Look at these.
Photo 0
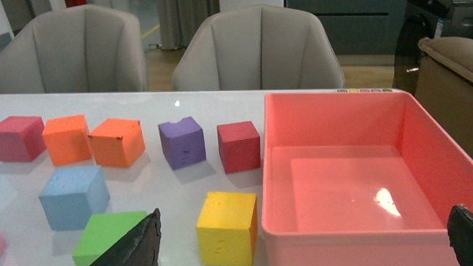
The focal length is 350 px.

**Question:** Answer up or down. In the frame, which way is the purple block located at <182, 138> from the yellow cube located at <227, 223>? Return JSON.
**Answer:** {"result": "up"}

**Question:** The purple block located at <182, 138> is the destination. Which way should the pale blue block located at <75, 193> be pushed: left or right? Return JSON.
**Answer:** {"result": "right"}

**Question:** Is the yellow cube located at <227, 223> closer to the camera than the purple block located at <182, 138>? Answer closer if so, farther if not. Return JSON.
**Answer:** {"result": "closer"}

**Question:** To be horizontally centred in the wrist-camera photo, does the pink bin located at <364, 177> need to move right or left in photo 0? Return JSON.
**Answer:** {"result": "left"}

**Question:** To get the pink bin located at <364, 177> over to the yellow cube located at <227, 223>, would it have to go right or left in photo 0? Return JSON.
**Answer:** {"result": "left"}

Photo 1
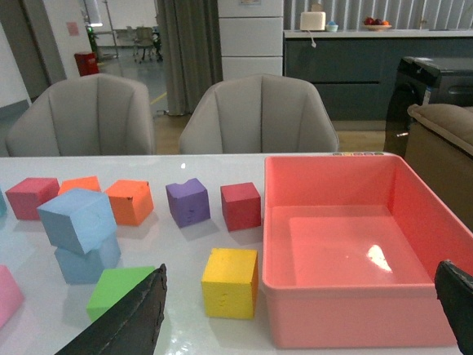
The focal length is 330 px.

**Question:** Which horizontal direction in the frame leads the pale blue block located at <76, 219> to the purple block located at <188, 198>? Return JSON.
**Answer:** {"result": "right"}

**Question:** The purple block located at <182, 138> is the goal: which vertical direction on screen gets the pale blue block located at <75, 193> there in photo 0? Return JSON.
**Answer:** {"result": "up"}

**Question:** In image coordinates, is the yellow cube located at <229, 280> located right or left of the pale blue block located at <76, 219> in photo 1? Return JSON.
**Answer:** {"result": "right"}

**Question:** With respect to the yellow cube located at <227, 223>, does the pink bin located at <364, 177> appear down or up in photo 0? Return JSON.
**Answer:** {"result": "up"}

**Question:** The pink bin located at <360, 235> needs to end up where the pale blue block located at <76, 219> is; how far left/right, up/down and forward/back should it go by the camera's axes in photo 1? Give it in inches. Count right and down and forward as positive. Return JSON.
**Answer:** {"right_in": -15.6, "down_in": -1.3, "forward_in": -5.9}

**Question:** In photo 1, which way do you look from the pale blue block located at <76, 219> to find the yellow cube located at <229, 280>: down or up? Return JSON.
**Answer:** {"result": "down"}

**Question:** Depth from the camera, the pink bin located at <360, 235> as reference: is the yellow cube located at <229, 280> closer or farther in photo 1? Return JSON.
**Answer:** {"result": "closer"}

